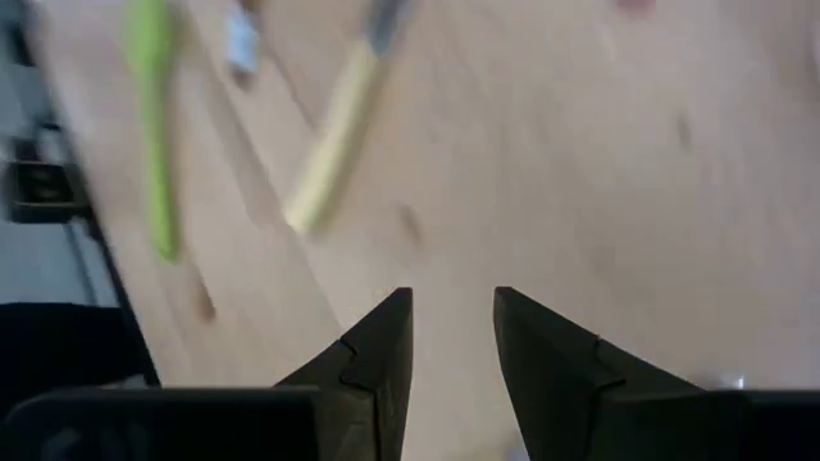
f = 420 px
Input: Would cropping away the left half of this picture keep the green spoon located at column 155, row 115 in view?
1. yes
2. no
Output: 2
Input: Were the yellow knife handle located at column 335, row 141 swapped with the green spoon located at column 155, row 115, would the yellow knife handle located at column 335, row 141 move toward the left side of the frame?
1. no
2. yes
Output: 2
